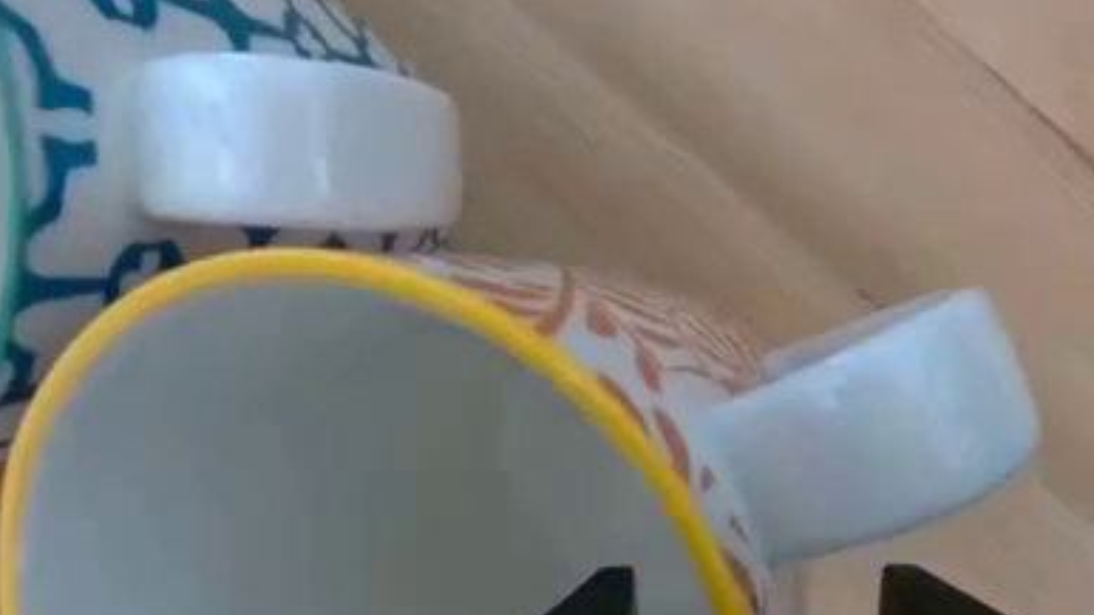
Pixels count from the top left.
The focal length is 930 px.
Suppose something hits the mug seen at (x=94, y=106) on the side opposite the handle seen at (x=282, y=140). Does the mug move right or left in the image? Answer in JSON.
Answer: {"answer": "right"}
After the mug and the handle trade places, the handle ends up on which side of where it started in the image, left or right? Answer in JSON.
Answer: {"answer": "left"}
